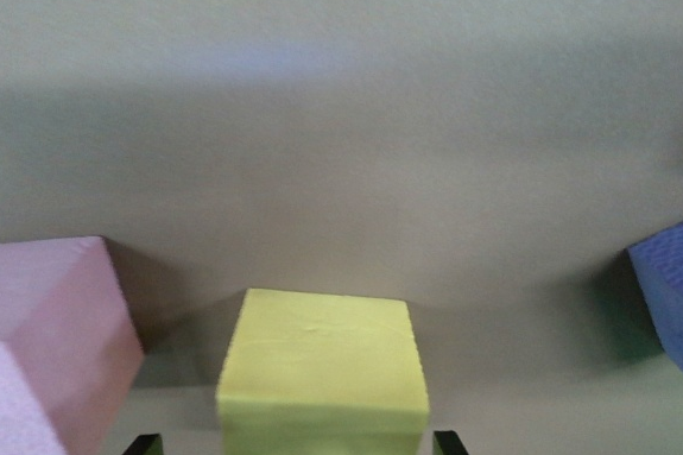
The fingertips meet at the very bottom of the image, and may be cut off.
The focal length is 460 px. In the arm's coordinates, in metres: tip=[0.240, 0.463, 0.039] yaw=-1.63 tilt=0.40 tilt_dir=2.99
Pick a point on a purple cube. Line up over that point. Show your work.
Purple cube: pixel (678, 294)
Spot straight below the gripper: (300, 438)
Offset right in the picture ~ 0.124 m
Offset up in the picture ~ 0.052 m
Picture right, in the arm's axes = (cos(yaw), sin(yaw)) = (cos(-1.63), sin(-1.63)) = (-0.059, -0.998)
Picture up, in the arm's axes = (-sin(yaw), cos(yaw)) = (0.998, -0.059)
Move = offset right * picture right + offset up * picture up = 0.124 * (-0.059, -0.998) + 0.052 * (0.998, -0.059) = (0.045, -0.127) m
Target = tip + move = (0.240, 0.463) + (0.045, -0.127) = (0.285, 0.336) m
Length of the move = sqrt(0.045**2 + (-0.127)**2) = 0.135 m
Lined up before the move (within 0.02 m)? 0.135 >= 0.02, so no
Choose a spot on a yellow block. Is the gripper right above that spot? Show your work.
Yellow block: pixel (318, 395)
Spot straight below the gripper: (300, 438)
Offset right in the picture ~ 0.008 m
Offset up in the picture ~ 0.036 m
Picture right, in the arm's axes = (cos(yaw), sin(yaw)) = (cos(-1.63), sin(-1.63)) = (-0.059, -0.998)
Picture up, in the arm's axes = (-sin(yaw), cos(yaw)) = (0.998, -0.059)
Move = offset right * picture right + offset up * picture up = 0.008 * (-0.059, -0.998) + 0.036 * (0.998, -0.059) = (0.035, -0.010) m
Target = tip + move = (0.240, 0.463) + (0.035, -0.010) = (0.275, 0.453) m
Length of the move = sqrt(0.035**2 + (-0.010)**2) = 0.036 m
Lined up (within 0.02 m)? 0.036 >= 0.02, so no
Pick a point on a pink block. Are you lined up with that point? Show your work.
Pink block: pixel (31, 353)
Spot straight below the gripper: (300, 438)
Offset right in the picture ~ -0.073 m
Offset up in the picture ~ 0.050 m
Picture right, in the arm's axes = (cos(yaw), sin(yaw)) = (cos(-1.63), sin(-1.63)) = (-0.059, -0.998)
Picture up, in the arm's axes = (-sin(yaw), cos(yaw)) = (0.998, -0.059)
Move = offset right * picture right + offset up * picture up = -0.073 * (-0.059, -0.998) + 0.050 * (0.998, -0.059) = (0.054, 0.070) m
Target = tip + move = (0.240, 0.463) + (0.054, 0.070) = (0.294, 0.533) m
Length of the move = sqrt(0.054**2 + 0.070**2) = 0.088 m
Lined up (within 0.02 m)? 0.088 >= 0.02, so no
